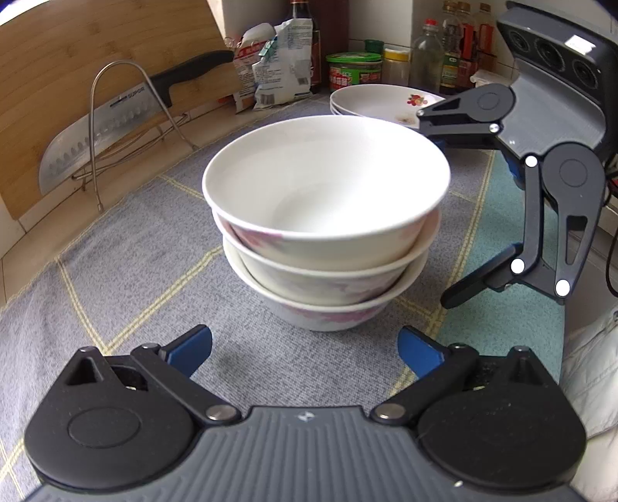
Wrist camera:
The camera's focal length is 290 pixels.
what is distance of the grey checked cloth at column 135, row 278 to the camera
19.2 cm
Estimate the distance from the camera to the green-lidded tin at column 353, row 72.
41.7 cm
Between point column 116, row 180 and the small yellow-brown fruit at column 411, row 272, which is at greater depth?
I can't find the small yellow-brown fruit in this picture.
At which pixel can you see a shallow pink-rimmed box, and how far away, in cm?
I don't see the shallow pink-rimmed box anywhere in the frame.
